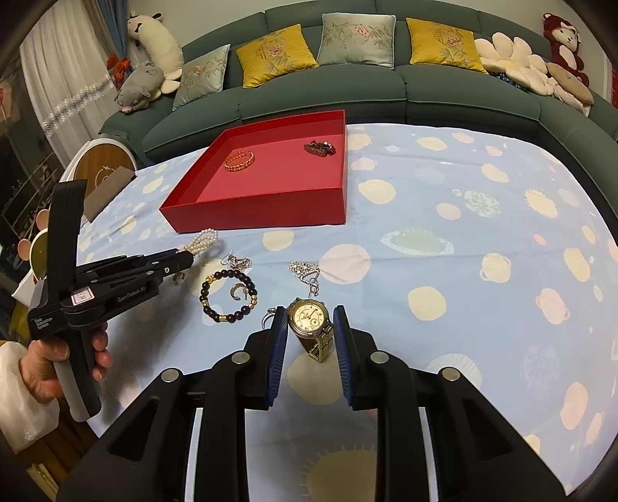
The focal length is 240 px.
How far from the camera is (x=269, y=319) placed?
7.82 inches

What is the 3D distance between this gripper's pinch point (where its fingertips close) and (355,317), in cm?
6.9

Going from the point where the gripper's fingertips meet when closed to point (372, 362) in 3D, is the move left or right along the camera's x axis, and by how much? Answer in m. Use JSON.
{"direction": "right", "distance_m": 0.021}

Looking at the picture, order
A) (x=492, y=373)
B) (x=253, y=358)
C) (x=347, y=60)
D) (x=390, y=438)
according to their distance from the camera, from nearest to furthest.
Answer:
(x=390, y=438), (x=253, y=358), (x=492, y=373), (x=347, y=60)

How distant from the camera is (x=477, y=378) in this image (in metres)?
0.127

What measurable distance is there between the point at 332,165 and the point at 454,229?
0.194 metres

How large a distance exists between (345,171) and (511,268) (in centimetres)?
21.5

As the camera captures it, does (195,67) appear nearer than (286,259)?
No

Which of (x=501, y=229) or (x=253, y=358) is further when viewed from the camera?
(x=501, y=229)

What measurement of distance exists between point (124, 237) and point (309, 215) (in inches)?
14.20

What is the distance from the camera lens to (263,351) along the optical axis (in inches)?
3.26

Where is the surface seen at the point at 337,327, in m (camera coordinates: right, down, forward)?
(0.013, 0.036, 0.108)

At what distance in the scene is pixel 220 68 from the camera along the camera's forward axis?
104.7cm

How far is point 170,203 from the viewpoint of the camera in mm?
286

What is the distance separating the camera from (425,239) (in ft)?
0.714

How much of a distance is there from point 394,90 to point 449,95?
221 millimetres

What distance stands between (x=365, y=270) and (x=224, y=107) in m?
1.067

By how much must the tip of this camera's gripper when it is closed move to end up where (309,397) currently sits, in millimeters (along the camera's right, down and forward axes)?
(-1, 71, 21)

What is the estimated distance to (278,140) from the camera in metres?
0.418

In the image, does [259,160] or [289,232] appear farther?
[259,160]

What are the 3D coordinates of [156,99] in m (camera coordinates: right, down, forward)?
(-1.004, -0.994, 1.084)

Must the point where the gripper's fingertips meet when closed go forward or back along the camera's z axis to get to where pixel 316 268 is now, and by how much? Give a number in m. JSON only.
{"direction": "forward", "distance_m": 0.094}

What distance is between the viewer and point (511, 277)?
0.167 metres

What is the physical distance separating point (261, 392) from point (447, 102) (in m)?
1.019

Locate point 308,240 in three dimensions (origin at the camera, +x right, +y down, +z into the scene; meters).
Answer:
(-0.001, -0.011, 0.247)

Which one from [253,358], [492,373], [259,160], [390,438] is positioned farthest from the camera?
[259,160]

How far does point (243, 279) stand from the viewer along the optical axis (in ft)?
0.756
